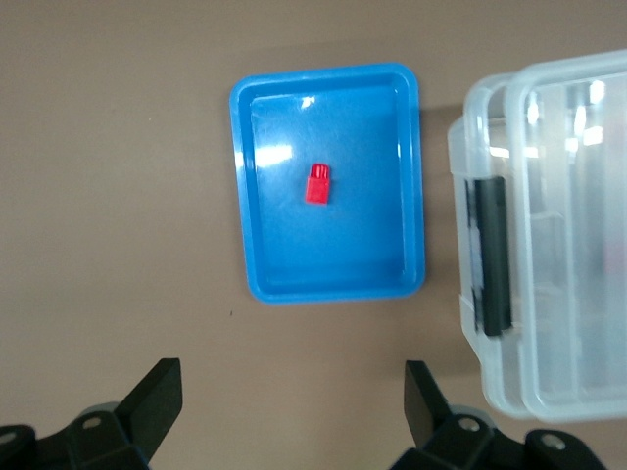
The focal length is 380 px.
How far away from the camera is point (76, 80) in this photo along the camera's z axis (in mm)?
559

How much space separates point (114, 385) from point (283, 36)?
61.9 cm

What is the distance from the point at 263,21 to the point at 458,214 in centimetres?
39.7

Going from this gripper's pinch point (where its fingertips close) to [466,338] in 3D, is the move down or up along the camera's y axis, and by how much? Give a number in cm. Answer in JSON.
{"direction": "down", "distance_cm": 9.2}

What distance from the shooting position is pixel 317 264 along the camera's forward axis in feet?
1.937

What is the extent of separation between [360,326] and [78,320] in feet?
1.510

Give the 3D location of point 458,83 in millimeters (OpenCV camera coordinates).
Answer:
(204, -223, 540)

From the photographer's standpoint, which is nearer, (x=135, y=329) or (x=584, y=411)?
(x=584, y=411)

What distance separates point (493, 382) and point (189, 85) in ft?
1.865

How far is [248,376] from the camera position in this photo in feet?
2.047

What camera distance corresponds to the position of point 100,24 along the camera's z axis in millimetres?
545

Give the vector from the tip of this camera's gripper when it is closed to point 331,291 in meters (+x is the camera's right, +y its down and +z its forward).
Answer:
(0.033, 0.017, 0.413)

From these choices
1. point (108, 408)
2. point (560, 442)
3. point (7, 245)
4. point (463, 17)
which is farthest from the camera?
point (7, 245)

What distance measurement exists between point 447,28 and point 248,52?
0.283 metres

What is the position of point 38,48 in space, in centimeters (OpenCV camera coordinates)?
(-40.8, -28.0, 55.4)

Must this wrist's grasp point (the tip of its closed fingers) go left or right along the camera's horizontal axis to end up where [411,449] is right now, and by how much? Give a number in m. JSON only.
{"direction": "right", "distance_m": 0.033}

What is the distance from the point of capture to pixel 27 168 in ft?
1.910

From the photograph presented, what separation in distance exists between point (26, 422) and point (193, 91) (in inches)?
24.80

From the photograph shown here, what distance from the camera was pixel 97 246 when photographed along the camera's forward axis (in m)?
0.598

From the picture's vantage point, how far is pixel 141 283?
1.986ft

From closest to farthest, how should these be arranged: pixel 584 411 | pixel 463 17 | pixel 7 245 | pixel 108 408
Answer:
pixel 108 408
pixel 584 411
pixel 463 17
pixel 7 245

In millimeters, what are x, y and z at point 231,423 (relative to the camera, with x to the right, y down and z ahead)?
(-144, 312, 639)

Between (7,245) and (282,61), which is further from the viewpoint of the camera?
(7,245)

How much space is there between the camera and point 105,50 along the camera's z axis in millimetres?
551

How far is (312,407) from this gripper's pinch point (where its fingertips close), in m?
0.513

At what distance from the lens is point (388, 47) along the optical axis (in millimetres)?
536

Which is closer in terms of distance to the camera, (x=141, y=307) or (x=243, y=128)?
(x=243, y=128)
